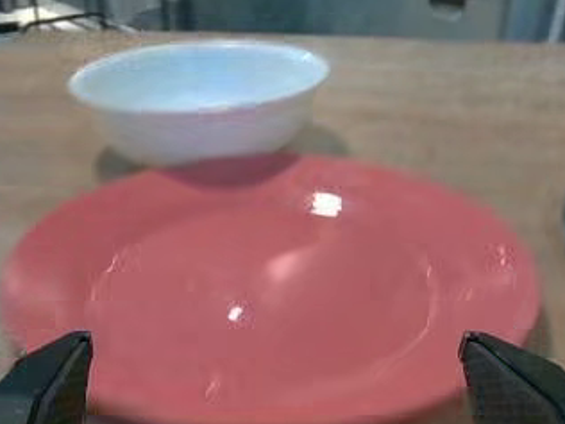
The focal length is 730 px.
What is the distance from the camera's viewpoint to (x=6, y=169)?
0.414 meters

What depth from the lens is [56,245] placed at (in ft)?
0.975

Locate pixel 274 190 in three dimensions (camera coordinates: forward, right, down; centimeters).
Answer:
(35.2, -0.4, -1.0)

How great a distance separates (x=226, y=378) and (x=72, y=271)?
0.092m

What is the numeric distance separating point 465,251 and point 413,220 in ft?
0.106

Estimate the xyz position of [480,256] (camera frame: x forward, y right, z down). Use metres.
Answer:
(0.287, 0.074, 0.017)

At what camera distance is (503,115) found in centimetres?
48.9

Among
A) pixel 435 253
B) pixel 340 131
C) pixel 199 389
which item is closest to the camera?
pixel 199 389

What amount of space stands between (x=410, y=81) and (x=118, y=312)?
0.366 metres

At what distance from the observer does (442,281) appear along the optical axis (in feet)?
0.904

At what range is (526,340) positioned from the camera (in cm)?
25.5

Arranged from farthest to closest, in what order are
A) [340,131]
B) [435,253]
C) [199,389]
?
[340,131] > [435,253] > [199,389]

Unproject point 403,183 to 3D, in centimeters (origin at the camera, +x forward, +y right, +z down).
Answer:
(34.2, 5.4, -1.3)

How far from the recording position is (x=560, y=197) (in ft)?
1.200

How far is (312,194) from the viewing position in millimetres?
348

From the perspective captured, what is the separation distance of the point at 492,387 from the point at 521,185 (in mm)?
299

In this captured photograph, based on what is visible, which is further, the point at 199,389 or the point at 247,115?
the point at 247,115

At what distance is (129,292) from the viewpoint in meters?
0.275

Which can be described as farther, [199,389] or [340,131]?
[340,131]

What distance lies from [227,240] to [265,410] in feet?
0.376

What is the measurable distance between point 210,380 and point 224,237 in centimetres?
10.1

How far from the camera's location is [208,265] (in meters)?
0.295

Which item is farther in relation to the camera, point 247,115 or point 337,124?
point 337,124
